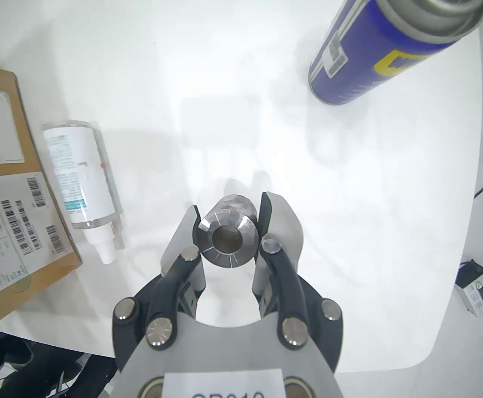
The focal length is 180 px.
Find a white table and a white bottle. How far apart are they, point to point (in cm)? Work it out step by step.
White table: at (242, 75), depth ≈ 14.4 cm
White bottle: at (80, 176), depth ≈ 15.7 cm
Difference in the image plane ≈ 16.3 cm
Depth difference = 15.7 - 14.4 = 1.3 cm
Straight-line distance = sqrt(difference in the image plane^2 + depth difference^2) = sqrt(16.3^2 + 1.3^2) = 16.4 cm
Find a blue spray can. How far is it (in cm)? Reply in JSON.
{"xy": [370, 56], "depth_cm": 6.9}
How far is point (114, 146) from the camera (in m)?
0.18
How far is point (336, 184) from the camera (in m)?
0.16
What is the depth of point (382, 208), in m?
0.15
